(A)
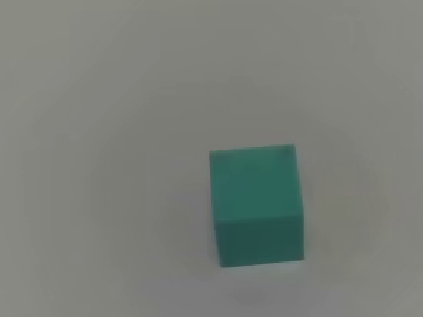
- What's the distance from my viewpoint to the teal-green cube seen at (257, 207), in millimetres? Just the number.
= 380
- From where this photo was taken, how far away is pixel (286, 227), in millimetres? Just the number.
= 384
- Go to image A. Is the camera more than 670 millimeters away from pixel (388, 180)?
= No.
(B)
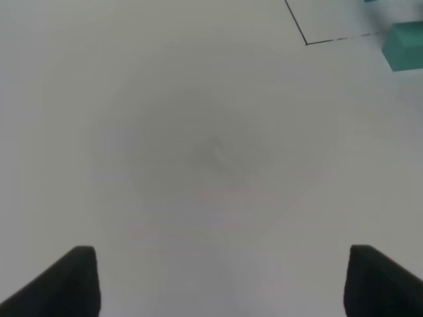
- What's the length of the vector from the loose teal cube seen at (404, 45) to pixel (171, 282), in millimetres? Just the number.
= 364
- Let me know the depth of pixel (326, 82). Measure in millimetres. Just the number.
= 478
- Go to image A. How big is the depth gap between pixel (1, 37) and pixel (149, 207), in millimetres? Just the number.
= 88
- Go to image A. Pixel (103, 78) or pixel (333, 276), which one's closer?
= pixel (333, 276)
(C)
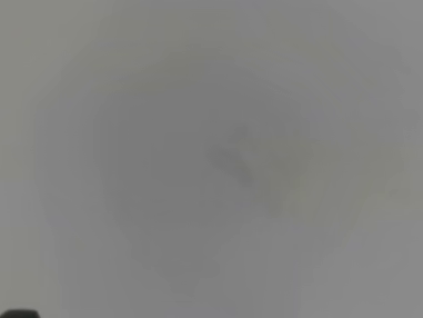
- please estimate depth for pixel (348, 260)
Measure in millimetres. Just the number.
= 379
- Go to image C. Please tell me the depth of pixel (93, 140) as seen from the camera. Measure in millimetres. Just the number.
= 442
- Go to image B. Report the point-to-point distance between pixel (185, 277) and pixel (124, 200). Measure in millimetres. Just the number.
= 101
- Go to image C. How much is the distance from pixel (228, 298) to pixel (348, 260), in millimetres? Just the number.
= 72
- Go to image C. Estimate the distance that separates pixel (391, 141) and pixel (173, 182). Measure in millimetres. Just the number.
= 139
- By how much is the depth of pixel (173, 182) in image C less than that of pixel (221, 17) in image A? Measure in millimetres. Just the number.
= 94
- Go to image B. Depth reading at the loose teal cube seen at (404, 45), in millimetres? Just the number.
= 462
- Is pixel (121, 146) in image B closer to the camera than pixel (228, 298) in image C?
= No.
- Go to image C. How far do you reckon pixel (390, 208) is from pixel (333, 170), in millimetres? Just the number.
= 41
